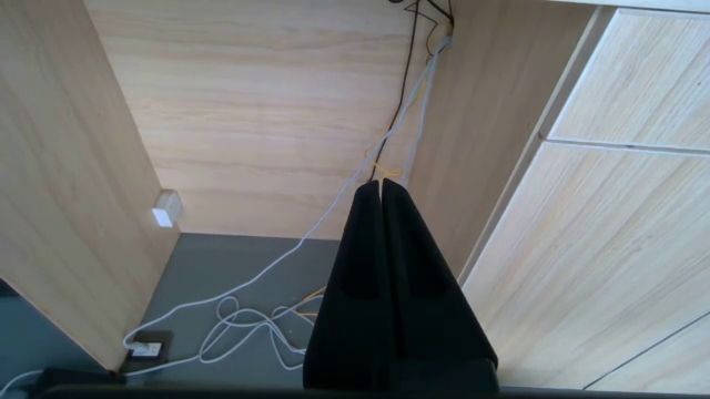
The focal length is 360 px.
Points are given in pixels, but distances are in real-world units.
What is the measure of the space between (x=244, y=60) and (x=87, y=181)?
1.387 feet

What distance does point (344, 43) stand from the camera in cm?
77.7

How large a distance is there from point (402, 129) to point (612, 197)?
55.0 centimetres

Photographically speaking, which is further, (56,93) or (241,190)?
(241,190)

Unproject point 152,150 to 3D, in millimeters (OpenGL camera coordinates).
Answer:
(-545, 161, -996)

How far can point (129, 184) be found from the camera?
93.2cm

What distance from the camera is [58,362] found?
0.957 metres

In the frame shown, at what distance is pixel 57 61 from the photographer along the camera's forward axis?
2.257 ft

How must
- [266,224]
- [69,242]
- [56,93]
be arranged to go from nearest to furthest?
[56,93]
[69,242]
[266,224]

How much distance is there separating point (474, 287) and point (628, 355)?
45.0 cm

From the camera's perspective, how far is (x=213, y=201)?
1.136 metres

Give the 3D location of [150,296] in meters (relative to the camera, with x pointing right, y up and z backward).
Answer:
(-0.597, -0.252, -1.084)

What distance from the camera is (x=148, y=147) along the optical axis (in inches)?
38.97

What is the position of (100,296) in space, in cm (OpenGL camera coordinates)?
(-59.5, -20.1, -86.8)

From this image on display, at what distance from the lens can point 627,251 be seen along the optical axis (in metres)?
0.509

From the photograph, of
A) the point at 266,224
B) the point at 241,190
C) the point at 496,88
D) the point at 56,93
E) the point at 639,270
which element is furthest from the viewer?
the point at 266,224

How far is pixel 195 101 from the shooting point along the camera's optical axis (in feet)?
2.898

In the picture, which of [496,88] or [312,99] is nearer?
[496,88]

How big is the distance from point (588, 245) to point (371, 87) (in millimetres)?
553

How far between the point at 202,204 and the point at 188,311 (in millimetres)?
320

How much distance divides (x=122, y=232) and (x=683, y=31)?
3.495ft

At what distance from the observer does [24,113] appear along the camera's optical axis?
2.085 feet

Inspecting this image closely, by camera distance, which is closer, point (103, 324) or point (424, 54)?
point (424, 54)
